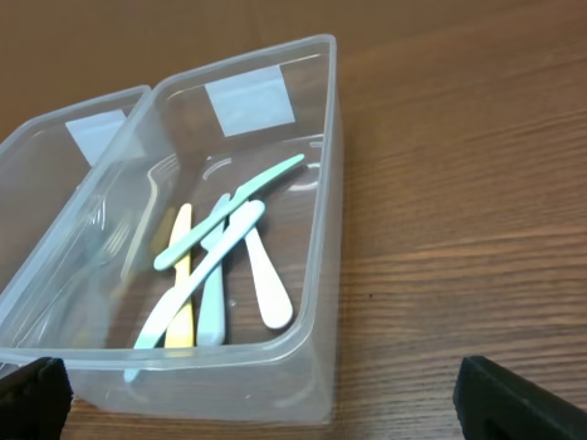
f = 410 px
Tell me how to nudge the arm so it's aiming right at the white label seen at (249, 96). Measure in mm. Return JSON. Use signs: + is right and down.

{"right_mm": -11, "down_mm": -18}

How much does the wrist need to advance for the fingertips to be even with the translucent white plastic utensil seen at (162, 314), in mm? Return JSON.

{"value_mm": 179}

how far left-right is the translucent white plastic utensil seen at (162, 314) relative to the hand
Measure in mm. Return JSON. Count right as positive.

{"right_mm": -73}

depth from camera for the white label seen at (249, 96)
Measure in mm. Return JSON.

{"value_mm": 416}

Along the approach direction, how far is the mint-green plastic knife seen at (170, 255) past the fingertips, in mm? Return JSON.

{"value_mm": 240}

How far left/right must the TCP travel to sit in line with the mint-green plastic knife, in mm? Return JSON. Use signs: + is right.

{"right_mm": -78}

